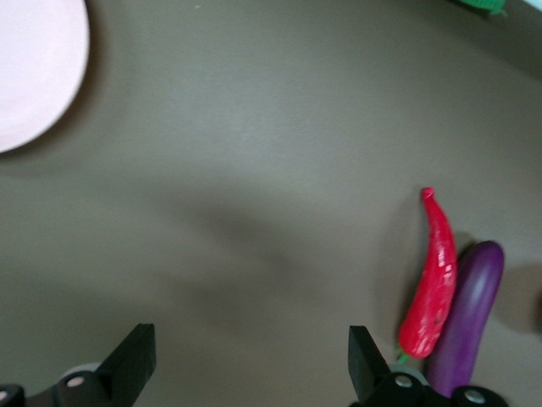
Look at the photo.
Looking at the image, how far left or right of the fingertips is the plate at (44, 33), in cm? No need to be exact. 17 cm left
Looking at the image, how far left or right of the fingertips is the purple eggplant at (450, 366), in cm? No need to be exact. 18 cm right
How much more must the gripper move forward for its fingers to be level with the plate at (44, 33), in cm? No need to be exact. 12 cm
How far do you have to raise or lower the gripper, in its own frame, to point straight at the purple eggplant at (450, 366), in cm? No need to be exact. 10 cm down
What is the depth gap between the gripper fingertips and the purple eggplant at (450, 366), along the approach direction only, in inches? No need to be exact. 5 in
